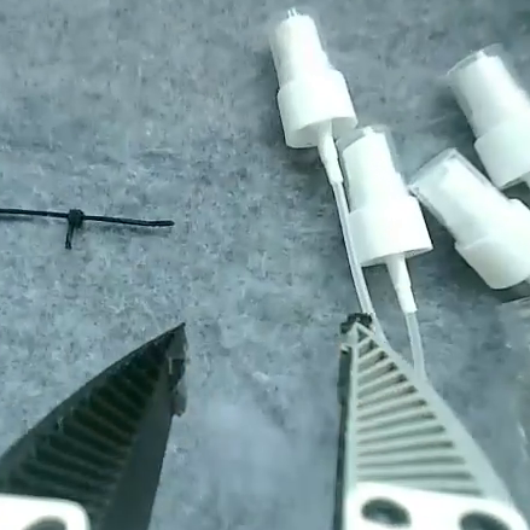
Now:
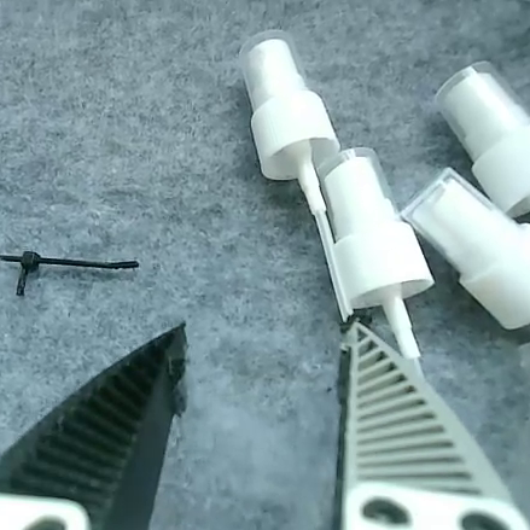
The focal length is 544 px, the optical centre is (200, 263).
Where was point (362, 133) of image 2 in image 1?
[378, 102]
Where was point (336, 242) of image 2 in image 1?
[350, 211]
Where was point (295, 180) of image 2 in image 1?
[314, 148]
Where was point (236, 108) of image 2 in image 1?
[261, 74]
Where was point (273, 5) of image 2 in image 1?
out of view
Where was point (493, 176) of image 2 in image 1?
[492, 154]
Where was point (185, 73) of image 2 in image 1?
[213, 38]
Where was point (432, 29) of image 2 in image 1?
[448, 1]
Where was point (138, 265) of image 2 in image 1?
[173, 223]
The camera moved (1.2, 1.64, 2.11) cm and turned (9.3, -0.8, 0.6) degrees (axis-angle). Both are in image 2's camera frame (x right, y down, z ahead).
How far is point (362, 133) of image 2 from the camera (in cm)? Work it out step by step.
Match in image 1: (378, 102)
Lens distortion: small
With the camera's turn undone = (378, 102) rotated by (-9.3, 0.8, -0.6) degrees = (379, 192)
Shift in y = 192 − 133 = 59 px
Pixels from centre = 192 − 263 = -71 px
Depth = (focal length × move down − pixels from centre × move ahead) / shift = (544 × 1.64 − (-71) × 2.11) / 59 = (892.16 − (-149.81)) / 59 = 1041.97 / 59 = 17.7 cm
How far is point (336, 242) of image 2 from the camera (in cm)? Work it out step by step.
Match in image 1: (350, 211)
Lens distortion: small
With the camera's turn undone = (350, 211) rotated by (-9.3, 0.8, -0.6) degrees = (358, 298)
Shift in y = 298 − 242 = 56 px
Pixels from centre = 298 − 263 = 35 px
Depth = (focal length × move down − pixels from centre × move ahead) / shift = (544 × 1.64 − 35 × 2.11) / 56 = (892.16 − 73.85) / 56 = 818.31 / 56 = 14.6 cm
